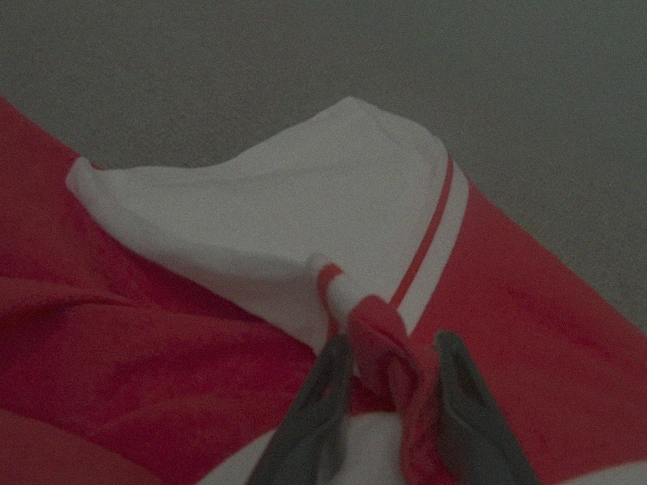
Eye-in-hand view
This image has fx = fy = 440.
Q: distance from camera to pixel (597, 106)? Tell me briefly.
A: I'd say 0.512 m.
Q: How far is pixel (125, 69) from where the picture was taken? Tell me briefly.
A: The camera is 0.319 m from pixel (125, 69).
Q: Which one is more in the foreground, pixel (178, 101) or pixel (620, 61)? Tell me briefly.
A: Pixel (178, 101), by the look of it.
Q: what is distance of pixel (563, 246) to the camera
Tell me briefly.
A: Roughly 0.202 m.
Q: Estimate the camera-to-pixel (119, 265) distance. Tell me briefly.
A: Roughly 0.149 m.
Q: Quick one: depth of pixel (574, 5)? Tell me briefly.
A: Estimated at 0.490 m.
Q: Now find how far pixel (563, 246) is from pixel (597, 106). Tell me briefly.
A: Around 0.411 m, point to point.
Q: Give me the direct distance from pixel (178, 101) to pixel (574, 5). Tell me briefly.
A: Just about 0.456 m.
